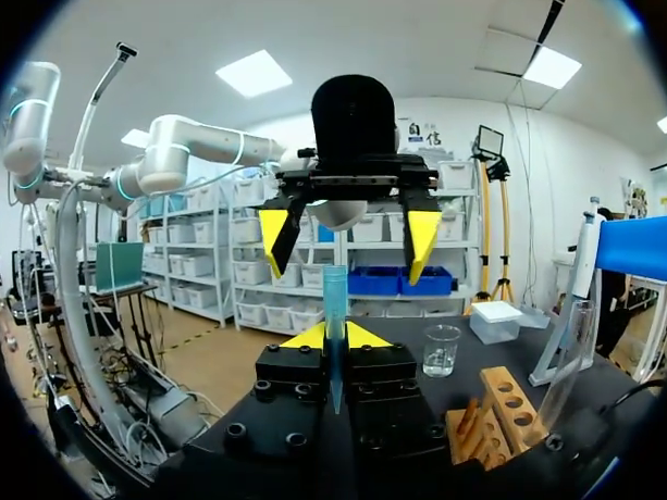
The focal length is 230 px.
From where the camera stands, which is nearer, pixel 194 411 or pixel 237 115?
pixel 194 411

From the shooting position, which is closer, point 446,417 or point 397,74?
point 446,417

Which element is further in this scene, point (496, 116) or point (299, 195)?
point (496, 116)

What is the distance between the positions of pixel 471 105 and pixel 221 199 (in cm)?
312.7

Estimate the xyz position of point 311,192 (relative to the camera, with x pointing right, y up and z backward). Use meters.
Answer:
(-0.018, 0.047, -0.186)

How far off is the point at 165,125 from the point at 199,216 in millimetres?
2932

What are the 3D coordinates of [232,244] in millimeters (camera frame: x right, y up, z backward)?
(-1036, 55, -2194)

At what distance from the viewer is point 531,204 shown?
1776mm

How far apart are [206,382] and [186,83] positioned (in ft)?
9.215

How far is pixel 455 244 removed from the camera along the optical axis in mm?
1618

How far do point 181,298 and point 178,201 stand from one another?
1.433 meters

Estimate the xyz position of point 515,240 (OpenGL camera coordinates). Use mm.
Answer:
(1921, 77, -1871)

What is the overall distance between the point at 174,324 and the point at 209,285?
2.463ft

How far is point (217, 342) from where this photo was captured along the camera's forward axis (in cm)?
191.4

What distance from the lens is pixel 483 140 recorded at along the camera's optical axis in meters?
1.291

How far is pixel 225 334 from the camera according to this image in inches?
84.48

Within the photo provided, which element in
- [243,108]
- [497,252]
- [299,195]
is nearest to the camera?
[299,195]

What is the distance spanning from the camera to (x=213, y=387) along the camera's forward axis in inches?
48.50

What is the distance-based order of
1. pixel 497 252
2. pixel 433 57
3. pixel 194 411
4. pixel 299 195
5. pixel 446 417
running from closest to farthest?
pixel 299 195 → pixel 446 417 → pixel 194 411 → pixel 433 57 → pixel 497 252

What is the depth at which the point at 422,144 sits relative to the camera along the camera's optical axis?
83.63 inches

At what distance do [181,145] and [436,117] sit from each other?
2.538 meters

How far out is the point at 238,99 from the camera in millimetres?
2107

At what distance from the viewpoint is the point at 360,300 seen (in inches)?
82.82
